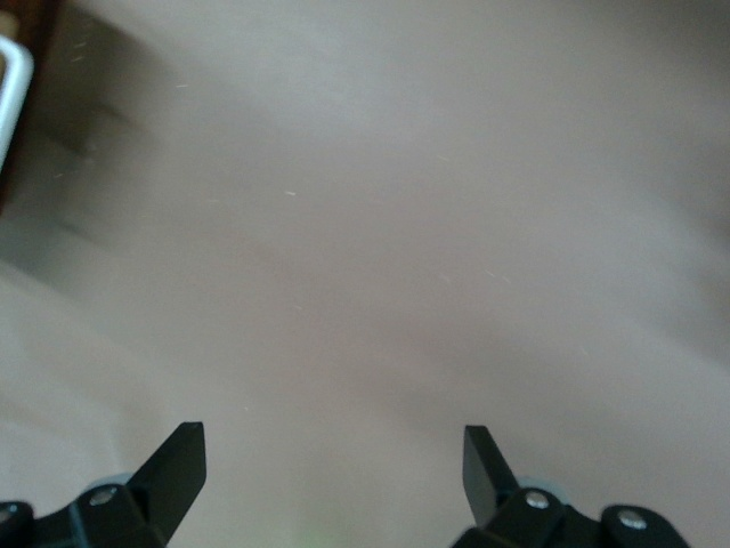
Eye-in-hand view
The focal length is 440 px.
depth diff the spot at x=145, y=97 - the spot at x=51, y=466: -13.3 centimeters.
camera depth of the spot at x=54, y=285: 62.1 centimeters.
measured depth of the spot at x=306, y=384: 60.1 centimeters.
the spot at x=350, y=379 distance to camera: 59.1 centimeters.
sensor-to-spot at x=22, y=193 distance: 59.9 centimeters.
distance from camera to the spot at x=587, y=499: 58.1 centimeters.
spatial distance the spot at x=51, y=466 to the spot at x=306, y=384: 44.7 centimeters.
